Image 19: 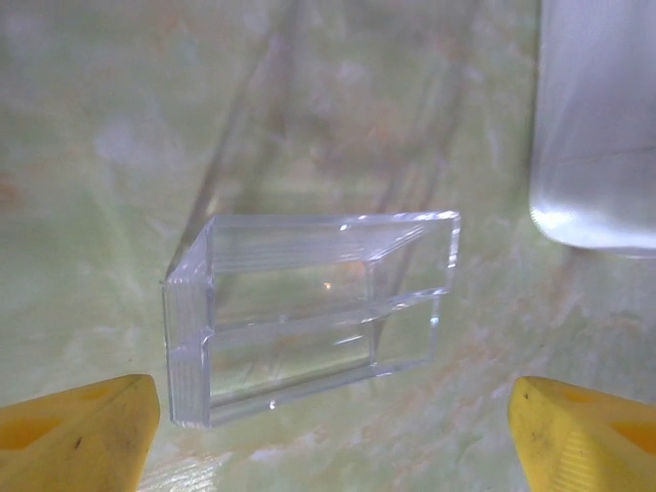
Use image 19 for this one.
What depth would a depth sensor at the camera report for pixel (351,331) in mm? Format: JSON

{"value_mm": 214}

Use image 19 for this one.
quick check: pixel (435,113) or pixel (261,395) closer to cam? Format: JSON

{"value": "pixel (261,395)"}

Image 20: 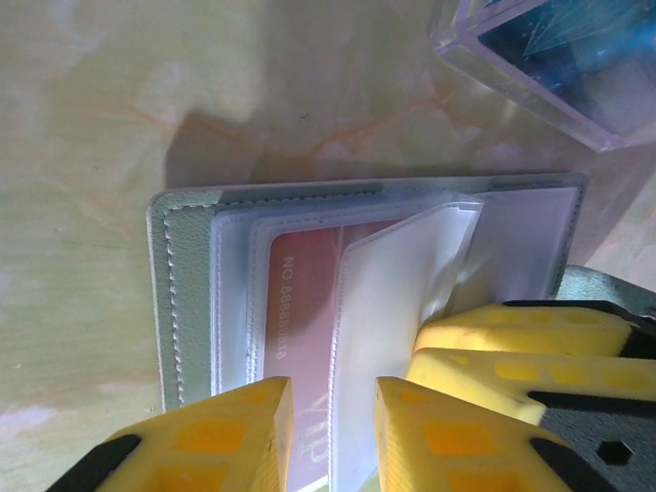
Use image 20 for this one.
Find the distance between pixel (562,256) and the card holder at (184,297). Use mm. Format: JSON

{"value_mm": 151}

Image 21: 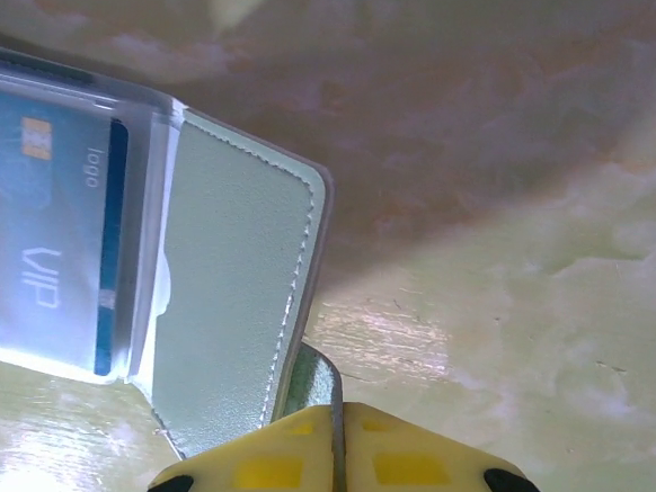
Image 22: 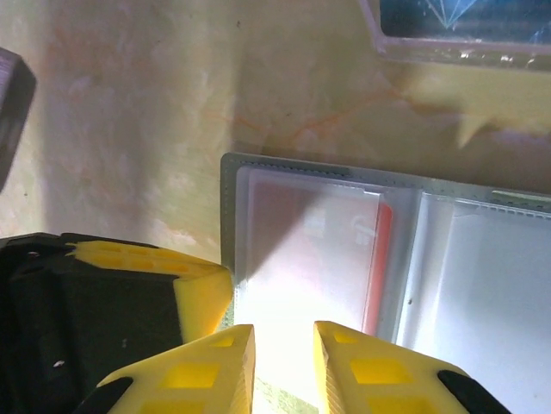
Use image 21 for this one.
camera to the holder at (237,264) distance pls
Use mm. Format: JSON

{"value_mm": 121}

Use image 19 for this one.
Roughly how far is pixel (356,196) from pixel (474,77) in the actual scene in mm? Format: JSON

{"value_mm": 130}

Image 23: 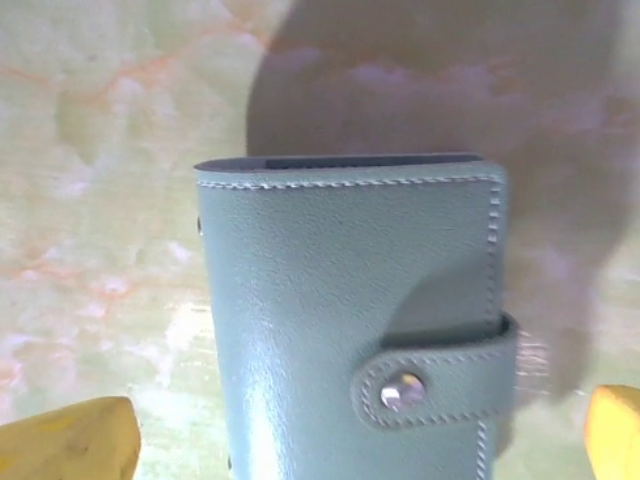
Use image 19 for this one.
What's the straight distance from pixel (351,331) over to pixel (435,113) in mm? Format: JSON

{"value_mm": 141}

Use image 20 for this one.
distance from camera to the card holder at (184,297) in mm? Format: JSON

{"value_mm": 94}

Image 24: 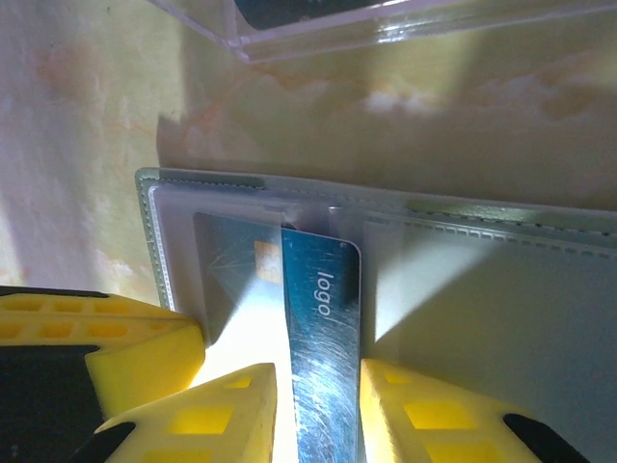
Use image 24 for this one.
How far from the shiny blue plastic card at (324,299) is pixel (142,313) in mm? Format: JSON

{"value_mm": 66}

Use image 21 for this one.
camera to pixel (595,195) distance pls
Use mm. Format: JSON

{"value_mm": 128}

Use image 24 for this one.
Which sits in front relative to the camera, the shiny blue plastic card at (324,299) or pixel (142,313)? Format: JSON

{"value": "shiny blue plastic card at (324,299)"}

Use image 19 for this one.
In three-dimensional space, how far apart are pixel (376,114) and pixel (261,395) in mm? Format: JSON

{"value_mm": 157}

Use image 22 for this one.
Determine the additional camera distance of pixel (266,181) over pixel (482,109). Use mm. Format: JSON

{"value_mm": 37}

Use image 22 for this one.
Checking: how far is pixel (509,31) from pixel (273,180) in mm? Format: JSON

{"value_mm": 84}

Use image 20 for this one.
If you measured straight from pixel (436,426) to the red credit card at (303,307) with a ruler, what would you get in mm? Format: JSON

{"value_mm": 43}

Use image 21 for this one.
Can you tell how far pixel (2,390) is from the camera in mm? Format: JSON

{"value_mm": 173}

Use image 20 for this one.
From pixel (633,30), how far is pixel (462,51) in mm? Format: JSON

{"value_mm": 43}

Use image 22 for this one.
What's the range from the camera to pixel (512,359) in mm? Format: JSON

{"value_mm": 97}

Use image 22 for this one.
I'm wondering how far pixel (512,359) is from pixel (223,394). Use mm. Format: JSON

{"value_mm": 88}

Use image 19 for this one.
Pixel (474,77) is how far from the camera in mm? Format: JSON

{"value_mm": 266}

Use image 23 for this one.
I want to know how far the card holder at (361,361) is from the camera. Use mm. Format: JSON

{"value_mm": 119}

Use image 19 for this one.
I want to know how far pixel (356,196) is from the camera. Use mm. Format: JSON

{"value_mm": 214}

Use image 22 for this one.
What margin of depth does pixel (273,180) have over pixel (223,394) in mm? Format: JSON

{"value_mm": 72}

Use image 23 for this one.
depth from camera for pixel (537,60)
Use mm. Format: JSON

{"value_mm": 120}

